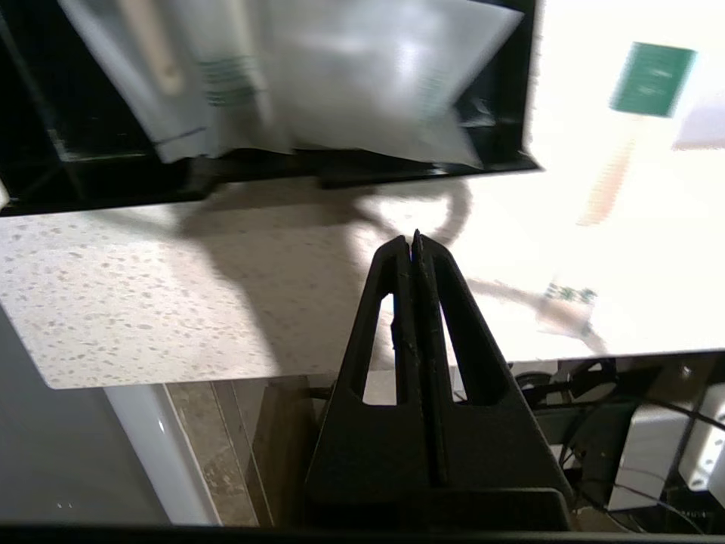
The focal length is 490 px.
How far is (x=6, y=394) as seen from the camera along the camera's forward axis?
1.004m

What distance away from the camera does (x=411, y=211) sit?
247 millimetres

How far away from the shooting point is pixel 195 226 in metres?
0.251

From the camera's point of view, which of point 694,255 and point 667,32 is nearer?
point 667,32

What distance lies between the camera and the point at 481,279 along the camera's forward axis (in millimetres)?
268

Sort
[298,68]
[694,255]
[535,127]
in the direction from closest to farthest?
1. [298,68]
2. [535,127]
3. [694,255]

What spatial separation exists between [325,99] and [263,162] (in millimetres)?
39

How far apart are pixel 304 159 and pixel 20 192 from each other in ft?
0.370

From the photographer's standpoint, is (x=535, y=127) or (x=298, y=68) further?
(x=535, y=127)

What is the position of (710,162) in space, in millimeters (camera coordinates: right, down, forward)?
(169, -53, 234)

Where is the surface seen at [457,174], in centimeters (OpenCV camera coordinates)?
(3.6, -3.7, 18.6)

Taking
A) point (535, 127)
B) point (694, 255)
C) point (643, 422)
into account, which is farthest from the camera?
point (643, 422)

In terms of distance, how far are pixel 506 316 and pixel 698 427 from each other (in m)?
0.292

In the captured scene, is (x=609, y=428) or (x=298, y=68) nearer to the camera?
(x=298, y=68)

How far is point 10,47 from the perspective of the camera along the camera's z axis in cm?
19.6

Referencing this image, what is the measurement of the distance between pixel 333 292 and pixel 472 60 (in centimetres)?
14.4

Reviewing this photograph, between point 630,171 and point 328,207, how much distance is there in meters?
0.148

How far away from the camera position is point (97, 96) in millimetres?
210

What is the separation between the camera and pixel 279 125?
7.93 inches

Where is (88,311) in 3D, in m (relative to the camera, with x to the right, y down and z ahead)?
(-0.154, 0.022, 0.278)

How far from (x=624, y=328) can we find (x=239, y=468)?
1.984 ft

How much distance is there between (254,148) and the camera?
210 mm

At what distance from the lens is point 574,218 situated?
24.8 centimetres
